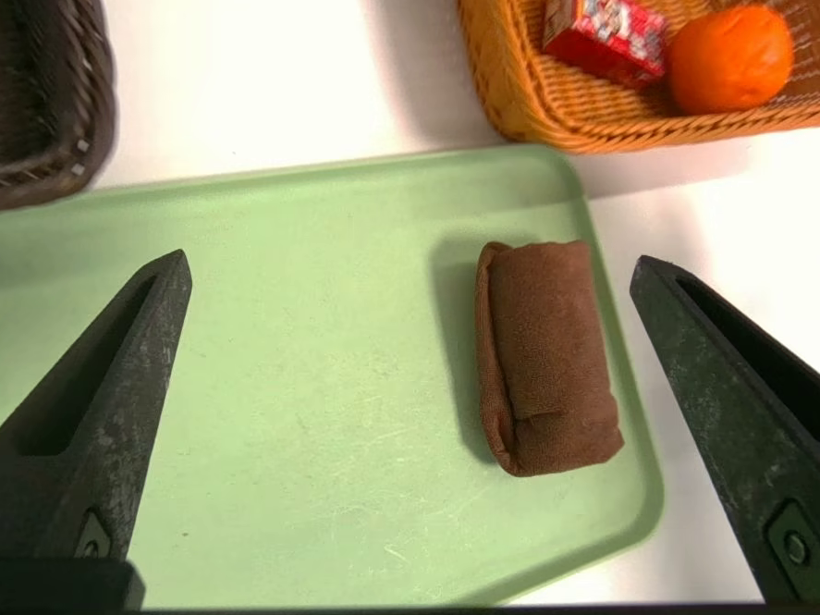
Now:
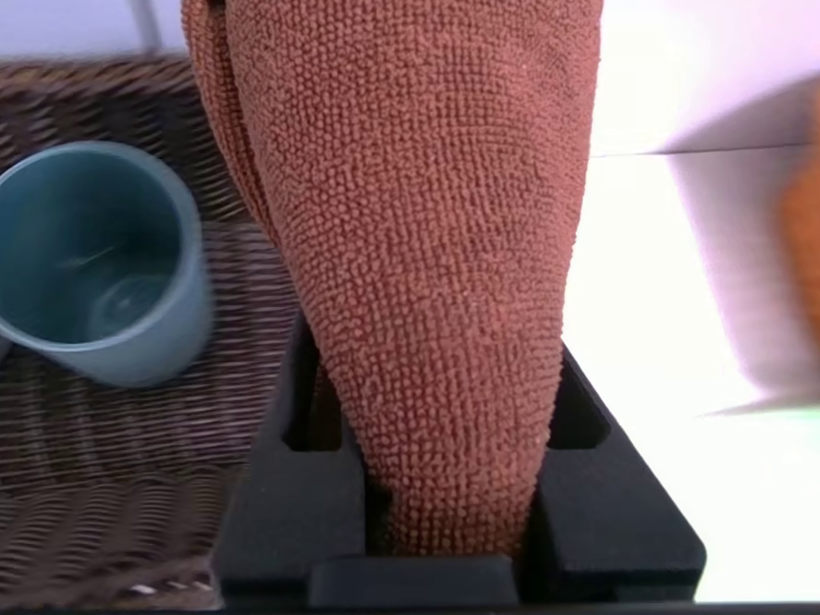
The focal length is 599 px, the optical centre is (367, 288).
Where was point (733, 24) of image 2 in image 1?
out of view
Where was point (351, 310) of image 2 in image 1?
moved
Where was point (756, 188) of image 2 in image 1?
out of view
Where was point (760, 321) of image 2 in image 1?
[437, 85]
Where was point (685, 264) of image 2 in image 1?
[375, 33]
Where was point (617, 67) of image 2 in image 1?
out of view
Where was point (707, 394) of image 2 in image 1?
[384, 143]
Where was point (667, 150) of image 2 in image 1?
out of view
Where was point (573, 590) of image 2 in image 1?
on the gripper
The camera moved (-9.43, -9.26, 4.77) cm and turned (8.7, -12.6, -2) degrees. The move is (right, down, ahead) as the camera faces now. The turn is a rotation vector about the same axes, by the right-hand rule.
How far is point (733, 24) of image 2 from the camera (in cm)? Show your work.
In image 1: out of view, so can't triangulate
Depth ~ 27.2 cm
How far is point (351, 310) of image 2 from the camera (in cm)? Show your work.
In image 1: it moved, so can't triangulate
Depth ~ 7.2 cm
